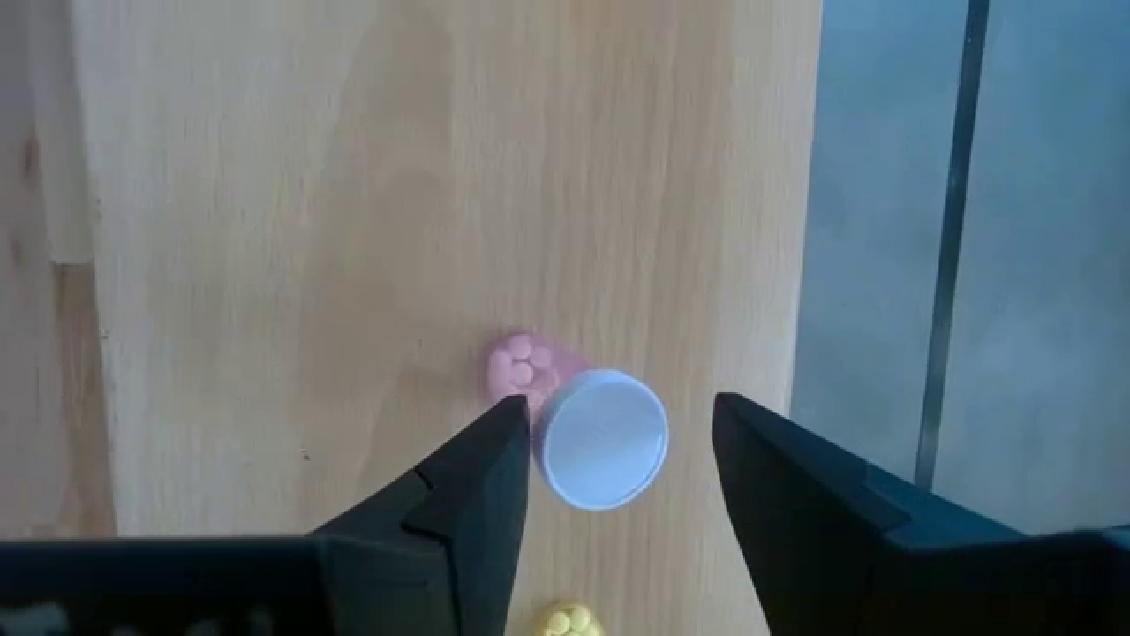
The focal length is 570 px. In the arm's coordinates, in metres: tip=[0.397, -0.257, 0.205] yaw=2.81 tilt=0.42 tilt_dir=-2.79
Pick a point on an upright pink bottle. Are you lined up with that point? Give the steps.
Upright pink bottle: pixel (521, 368)
Spot straight below the gripper: (628, 413)
Gap right in the image ≈ -0.007 m
Gap up in the image ≈ -0.001 m
Image right, in the arm's axes = (cos(yaw), sin(yaw)) = (cos(2.81), sin(2.81)) = (-0.946, 0.326)
Image up, in the arm's axes = (-sin(yaw), cos(yaw)) = (-0.326, -0.946)
Move = gap right · image right + gap up · image up = -0.007 · (-0.946, 0.326) + (-0.001) · (-0.326, -0.946) = (0.007, -0.001) m
Goal = tip + move = (0.397, -0.257) + (0.007, -0.001) = (0.404, -0.258) m
Length of the move = √(0.007² + (-0.001)²) = 0.007 m
Lined up (within 0.02 m)? 0.007 < 0.02, so yes
